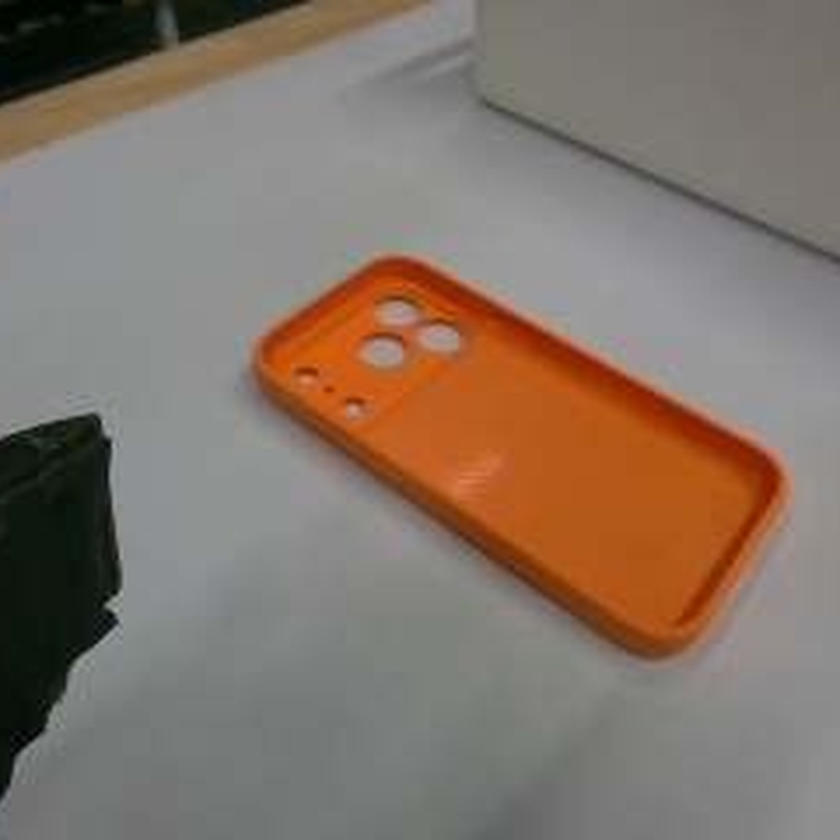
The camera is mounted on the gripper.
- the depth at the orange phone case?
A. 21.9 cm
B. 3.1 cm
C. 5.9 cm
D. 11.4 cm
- A
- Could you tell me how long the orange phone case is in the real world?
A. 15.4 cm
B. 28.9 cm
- A
